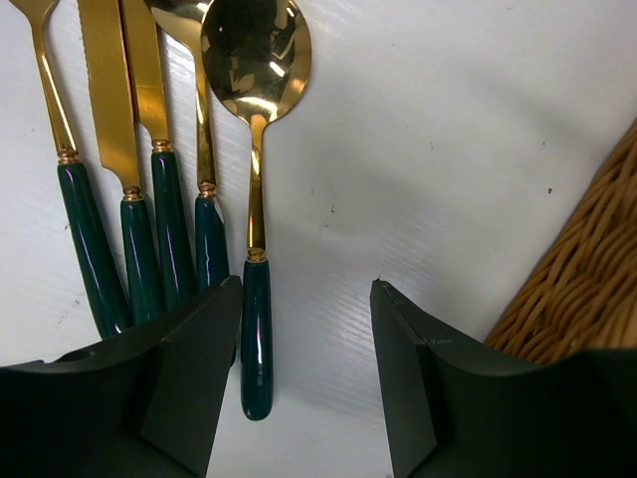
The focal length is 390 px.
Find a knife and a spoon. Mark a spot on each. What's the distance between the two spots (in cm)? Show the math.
Knife: pixel (101, 17), depth: about 13.9 cm
Spoon: pixel (255, 40), depth: about 14.4 cm
Gap in the image plane: about 5.5 cm
Depth gap = 14.4 - 13.9 = 0.5 cm
Straight-line distance = sqrt(gap in the image plane^2 + depth gap^2) = sqrt(5.5^2 + 0.5^2) = 5.5 cm
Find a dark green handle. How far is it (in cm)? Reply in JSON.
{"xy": [105, 294], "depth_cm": 16.4}
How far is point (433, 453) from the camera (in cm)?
7.1
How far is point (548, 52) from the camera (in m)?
0.15
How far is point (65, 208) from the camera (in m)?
0.16
